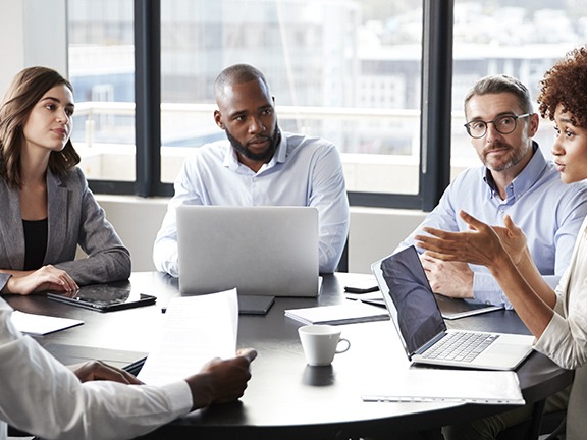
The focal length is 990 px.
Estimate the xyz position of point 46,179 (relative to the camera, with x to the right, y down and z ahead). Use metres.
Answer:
(-0.78, -0.13, 3.07)

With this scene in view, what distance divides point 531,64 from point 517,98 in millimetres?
1535

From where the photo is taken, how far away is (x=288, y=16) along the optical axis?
15.6ft

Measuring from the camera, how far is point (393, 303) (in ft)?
6.96

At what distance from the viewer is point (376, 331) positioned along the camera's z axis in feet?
7.52

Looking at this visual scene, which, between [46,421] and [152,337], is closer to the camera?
[46,421]

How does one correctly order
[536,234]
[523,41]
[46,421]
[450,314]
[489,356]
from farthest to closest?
1. [523,41]
2. [536,234]
3. [450,314]
4. [489,356]
5. [46,421]

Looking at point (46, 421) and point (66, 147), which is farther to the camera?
point (66, 147)

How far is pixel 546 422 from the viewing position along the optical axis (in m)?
2.39

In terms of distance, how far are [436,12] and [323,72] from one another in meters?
0.62

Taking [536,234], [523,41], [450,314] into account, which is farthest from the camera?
[523,41]

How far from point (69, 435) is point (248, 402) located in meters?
0.38

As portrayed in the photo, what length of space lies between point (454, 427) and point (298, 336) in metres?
0.41

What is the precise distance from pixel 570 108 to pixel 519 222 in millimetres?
825

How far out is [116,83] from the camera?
16.4ft

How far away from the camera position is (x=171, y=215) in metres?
3.19

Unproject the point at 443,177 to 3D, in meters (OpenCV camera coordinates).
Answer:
(0.69, -0.19, 4.53)

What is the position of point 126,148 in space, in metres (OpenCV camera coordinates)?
(-0.85, -0.37, 5.01)

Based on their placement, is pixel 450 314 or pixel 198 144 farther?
pixel 198 144

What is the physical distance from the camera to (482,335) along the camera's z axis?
221cm

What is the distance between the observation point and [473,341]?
2152mm

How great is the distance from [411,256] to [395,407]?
612 millimetres

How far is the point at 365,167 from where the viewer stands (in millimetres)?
4704
